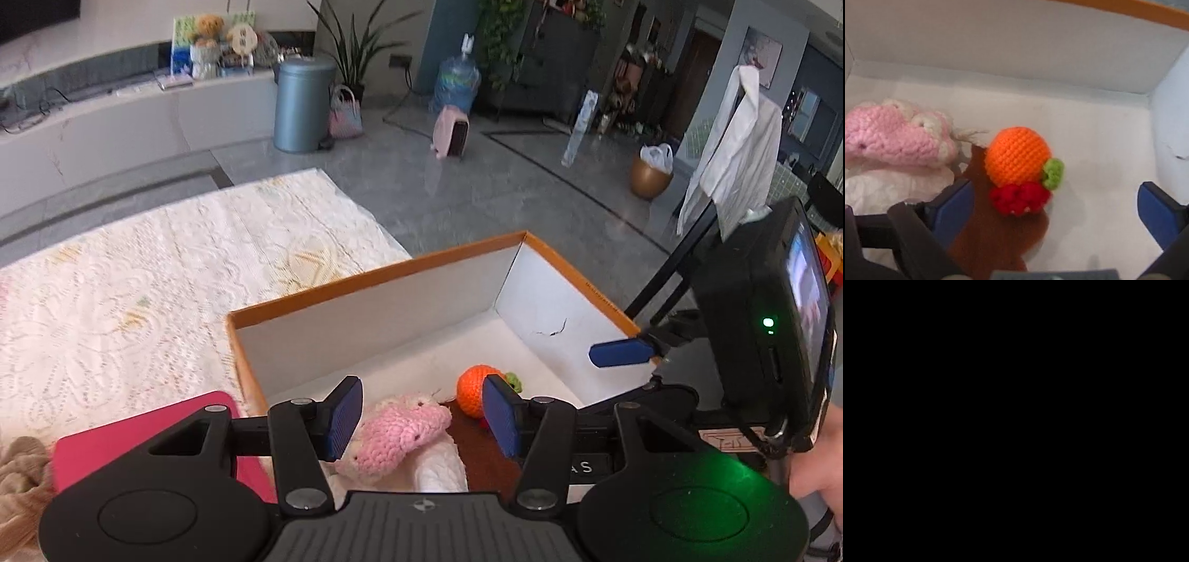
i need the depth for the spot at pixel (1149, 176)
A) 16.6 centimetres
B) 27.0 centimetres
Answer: B
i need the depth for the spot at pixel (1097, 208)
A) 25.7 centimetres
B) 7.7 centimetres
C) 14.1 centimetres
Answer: A
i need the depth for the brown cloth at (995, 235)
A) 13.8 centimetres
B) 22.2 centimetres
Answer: B
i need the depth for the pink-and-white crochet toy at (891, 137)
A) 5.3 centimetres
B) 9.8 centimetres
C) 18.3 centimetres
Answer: C
